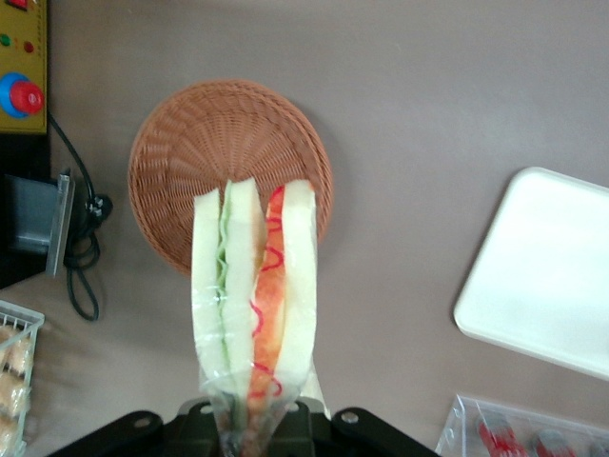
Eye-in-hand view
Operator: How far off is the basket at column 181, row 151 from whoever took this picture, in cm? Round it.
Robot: Close to 54 centimeters.
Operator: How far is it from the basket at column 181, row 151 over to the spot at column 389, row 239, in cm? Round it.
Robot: approx 34 centimeters
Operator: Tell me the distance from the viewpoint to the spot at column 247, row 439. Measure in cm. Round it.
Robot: That's 12 centimeters.
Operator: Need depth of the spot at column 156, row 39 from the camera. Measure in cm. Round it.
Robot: Looks like 52 centimeters.
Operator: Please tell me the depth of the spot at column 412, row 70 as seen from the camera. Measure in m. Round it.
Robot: 0.50 meters.
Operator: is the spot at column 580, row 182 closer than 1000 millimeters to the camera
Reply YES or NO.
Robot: YES
